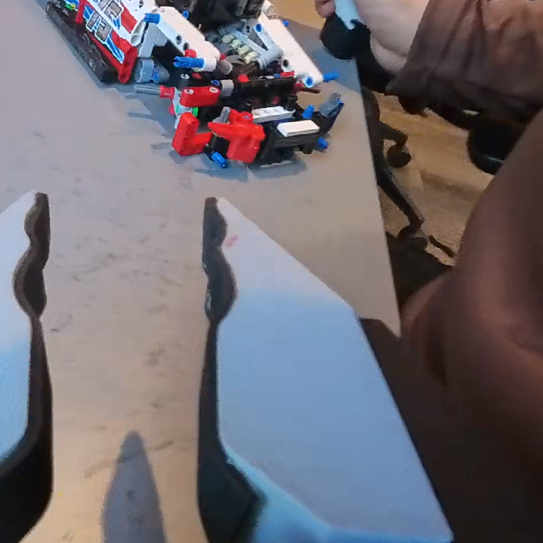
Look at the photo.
Q1. depth from camera for the spot at 250,305
No need to be exact. Reply in plain English.
A1. Approximately 10 cm.

Q2. depth from camera for the part-built lego car at 154,9
No need to be exact. Reply in plain English.
A2. Approximately 31 cm.

Q3. depth from camera for the spot at 115,414
No need to be exact. Reply in plain English.
A3. Approximately 19 cm.

Q4. depth from camera for the spot at 414,3
No need to be exact. Reply in plain English.
A4. Approximately 42 cm.

Q5. depth from camera for the spot at 424,173
No need to be exact. Reply in plain English.
A5. Approximately 187 cm.

